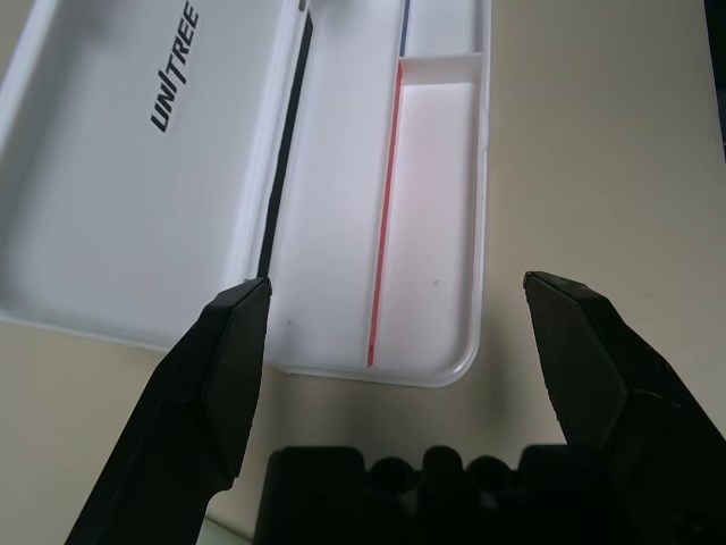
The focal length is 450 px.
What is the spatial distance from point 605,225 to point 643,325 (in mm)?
40

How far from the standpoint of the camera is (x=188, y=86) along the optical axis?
15.5 centimetres

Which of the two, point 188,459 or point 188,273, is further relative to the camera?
point 188,273

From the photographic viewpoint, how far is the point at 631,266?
0.534 ft

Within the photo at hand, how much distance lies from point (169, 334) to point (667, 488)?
13.3cm

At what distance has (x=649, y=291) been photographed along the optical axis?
0.159 m

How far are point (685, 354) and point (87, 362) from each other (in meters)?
0.224

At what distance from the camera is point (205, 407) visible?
80 millimetres

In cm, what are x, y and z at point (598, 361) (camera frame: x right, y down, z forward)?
(4.4, 1.6, 8.3)

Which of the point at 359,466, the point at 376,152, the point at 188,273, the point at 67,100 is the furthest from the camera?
the point at 376,152

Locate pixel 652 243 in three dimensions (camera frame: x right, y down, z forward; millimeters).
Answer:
(107, -12, 164)

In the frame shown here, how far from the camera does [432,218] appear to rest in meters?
0.178

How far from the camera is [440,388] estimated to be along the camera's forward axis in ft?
0.519

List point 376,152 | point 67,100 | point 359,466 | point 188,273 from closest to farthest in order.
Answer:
point 359,466 → point 67,100 → point 188,273 → point 376,152

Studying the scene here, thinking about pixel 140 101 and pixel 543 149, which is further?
pixel 543 149

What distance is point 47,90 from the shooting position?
0.116m

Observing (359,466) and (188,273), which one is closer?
(359,466)

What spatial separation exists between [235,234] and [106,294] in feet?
0.176

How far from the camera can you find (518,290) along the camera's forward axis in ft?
0.544

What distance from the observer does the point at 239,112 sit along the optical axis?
176 mm

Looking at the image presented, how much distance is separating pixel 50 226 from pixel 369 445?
0.117m

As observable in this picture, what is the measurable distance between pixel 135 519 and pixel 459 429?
111mm

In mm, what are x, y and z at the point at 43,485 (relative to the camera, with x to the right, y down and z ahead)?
(-120, 79, 167)
